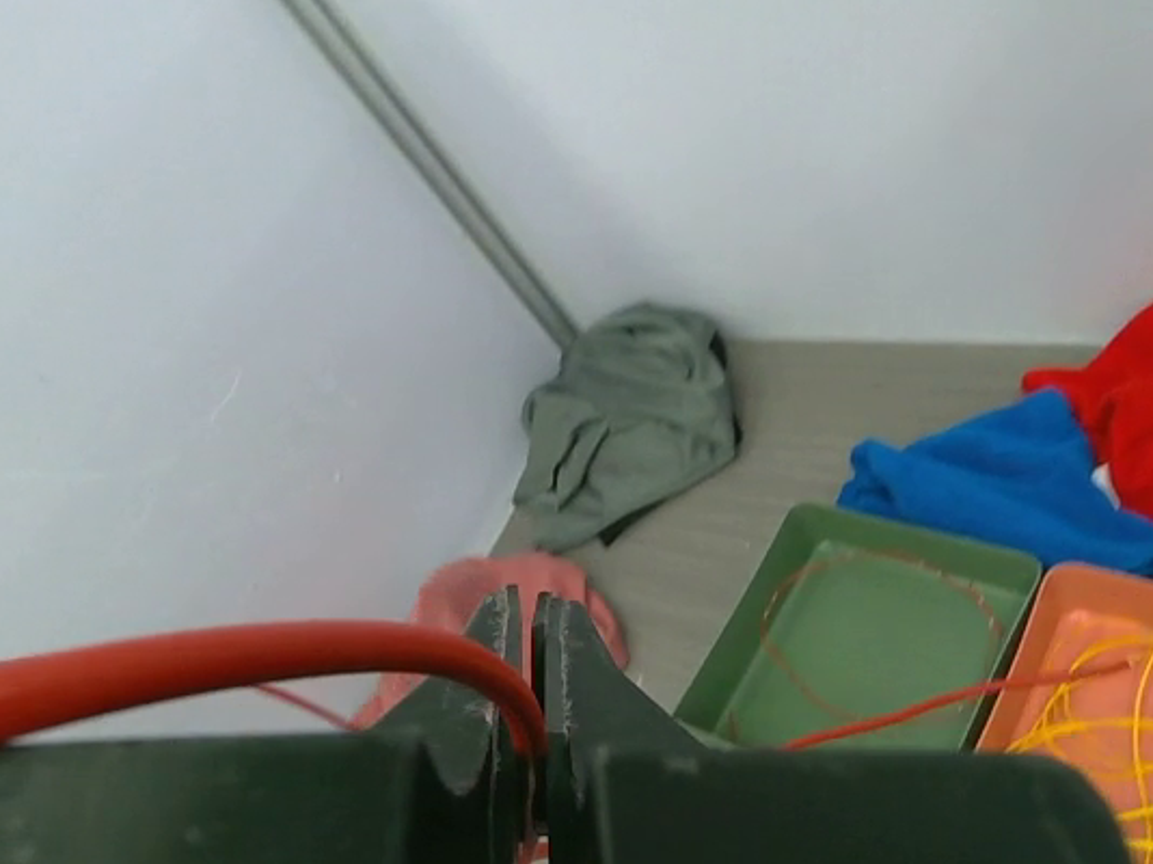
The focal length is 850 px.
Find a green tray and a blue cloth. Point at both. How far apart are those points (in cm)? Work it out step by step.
Green tray: pixel (882, 631), depth ≈ 61.1 cm
Blue cloth: pixel (1000, 476), depth ≈ 57.7 cm
Offset in the image plane ≈ 13.1 cm
Depth offset = 61.1 - 57.7 = 3.4 cm
Total distance = sqrt(offset in the image plane^2 + depth offset^2) = sqrt(13.1^2 + 3.4^2) = 13.5 cm
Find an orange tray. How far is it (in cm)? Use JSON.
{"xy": [1087, 605], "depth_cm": 53.1}
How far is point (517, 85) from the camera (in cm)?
70.3
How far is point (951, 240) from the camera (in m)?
0.626
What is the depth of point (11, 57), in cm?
59.1
